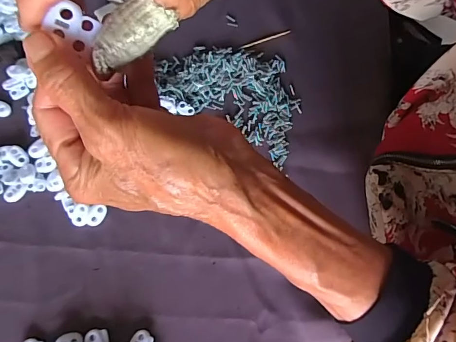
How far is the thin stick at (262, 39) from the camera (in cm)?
44.5
